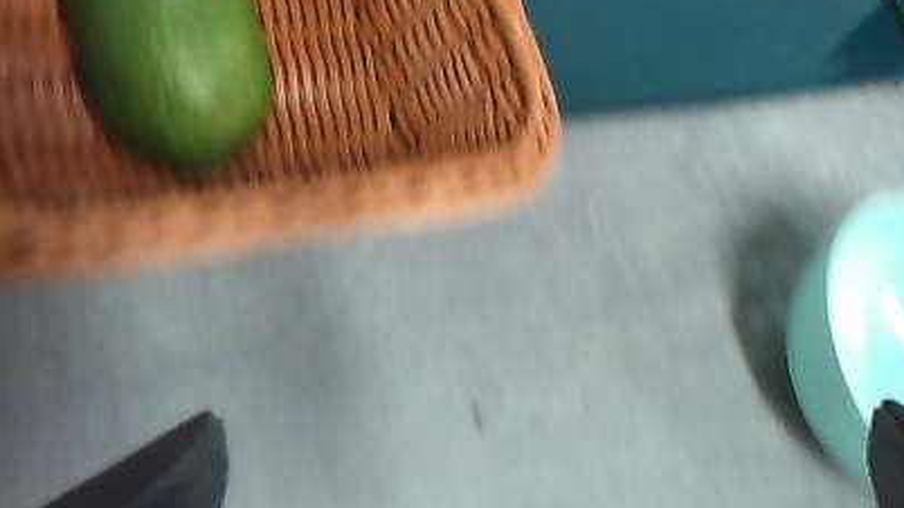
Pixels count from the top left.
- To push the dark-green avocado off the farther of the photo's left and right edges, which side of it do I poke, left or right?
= left
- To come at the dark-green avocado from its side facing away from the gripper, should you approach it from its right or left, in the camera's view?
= left
